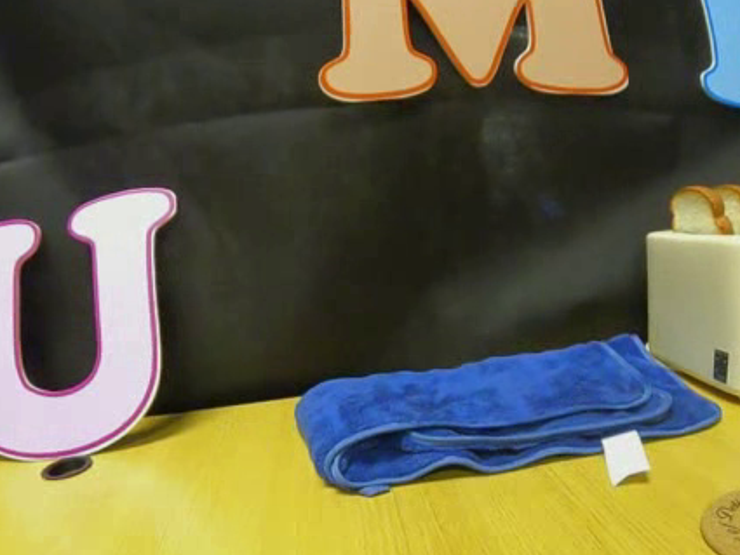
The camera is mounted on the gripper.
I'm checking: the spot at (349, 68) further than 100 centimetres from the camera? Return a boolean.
false
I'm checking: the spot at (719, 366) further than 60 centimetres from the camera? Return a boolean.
false
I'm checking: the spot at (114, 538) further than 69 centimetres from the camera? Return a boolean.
false
